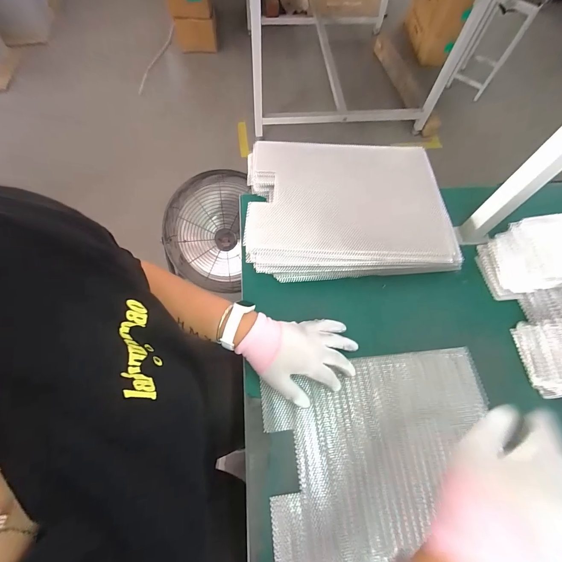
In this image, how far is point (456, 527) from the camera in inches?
8.84

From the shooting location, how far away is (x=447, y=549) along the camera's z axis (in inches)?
8.50

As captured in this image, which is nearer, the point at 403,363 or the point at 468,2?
the point at 403,363

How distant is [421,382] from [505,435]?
19.6 cm

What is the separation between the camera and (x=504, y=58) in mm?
1734

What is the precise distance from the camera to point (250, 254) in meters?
0.480

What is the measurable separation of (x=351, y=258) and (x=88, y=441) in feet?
1.307

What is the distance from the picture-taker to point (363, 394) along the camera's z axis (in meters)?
0.452

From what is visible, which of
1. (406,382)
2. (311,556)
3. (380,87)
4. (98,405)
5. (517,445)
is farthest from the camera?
(380,87)

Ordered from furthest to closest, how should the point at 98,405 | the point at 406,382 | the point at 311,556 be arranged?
the point at 406,382 → the point at 311,556 → the point at 98,405

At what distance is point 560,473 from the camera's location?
246 mm

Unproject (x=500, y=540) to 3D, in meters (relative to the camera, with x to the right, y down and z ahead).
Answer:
(0.161, 0.190, 0.219)

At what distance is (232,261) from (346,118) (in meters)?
1.067

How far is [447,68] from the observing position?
4.853 feet

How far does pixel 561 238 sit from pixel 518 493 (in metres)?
0.395

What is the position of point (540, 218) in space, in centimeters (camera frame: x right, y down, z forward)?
(40.1, -9.7, 46.4)

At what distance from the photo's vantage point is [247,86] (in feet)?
6.292

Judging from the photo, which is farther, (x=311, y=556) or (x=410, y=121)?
(x=410, y=121)

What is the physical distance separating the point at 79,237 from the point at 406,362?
458mm

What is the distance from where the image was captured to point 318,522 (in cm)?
38.5

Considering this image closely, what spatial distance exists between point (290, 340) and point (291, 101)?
1.580 m

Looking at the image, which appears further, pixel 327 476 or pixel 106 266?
pixel 327 476

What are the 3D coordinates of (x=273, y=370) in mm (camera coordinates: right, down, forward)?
(-10, 120, 405)
